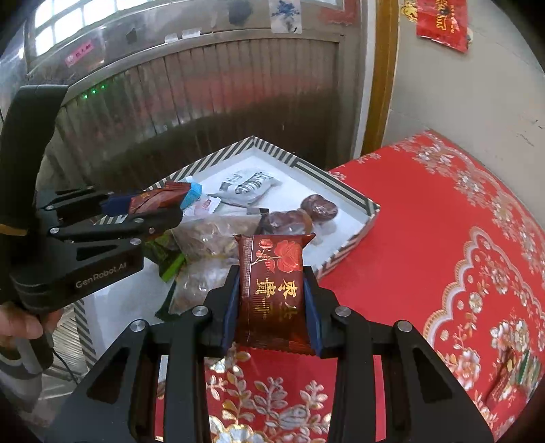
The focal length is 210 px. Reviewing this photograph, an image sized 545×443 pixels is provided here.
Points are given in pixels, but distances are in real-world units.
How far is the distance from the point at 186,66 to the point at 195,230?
0.274 m

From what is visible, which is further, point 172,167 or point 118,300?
point 172,167

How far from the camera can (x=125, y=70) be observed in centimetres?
19.1

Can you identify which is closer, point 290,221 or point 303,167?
point 290,221

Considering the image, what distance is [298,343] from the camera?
98 mm

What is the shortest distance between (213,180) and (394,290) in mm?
275

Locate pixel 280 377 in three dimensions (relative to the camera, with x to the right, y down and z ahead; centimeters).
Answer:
(0.8, 12.4, 13.5)

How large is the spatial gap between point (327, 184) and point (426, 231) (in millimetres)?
147

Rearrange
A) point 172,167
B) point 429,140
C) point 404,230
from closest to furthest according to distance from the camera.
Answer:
point 404,230
point 172,167
point 429,140

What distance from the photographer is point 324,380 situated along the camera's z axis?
0.426ft

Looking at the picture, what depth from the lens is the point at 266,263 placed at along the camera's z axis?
4.26 inches

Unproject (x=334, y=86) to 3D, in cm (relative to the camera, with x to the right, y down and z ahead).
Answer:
(16.5, -35.1, 43.8)

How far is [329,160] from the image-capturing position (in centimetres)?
61.9

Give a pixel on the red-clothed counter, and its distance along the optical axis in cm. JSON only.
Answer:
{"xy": [442, 211], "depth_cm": 23.3}

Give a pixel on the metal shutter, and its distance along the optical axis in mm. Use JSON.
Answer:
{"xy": [204, 88], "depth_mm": 292}

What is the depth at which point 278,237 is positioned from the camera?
0.118 meters

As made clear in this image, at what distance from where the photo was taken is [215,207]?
0.246 metres

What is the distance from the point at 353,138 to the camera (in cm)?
61.9

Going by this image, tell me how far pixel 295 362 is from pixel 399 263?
5.76 inches
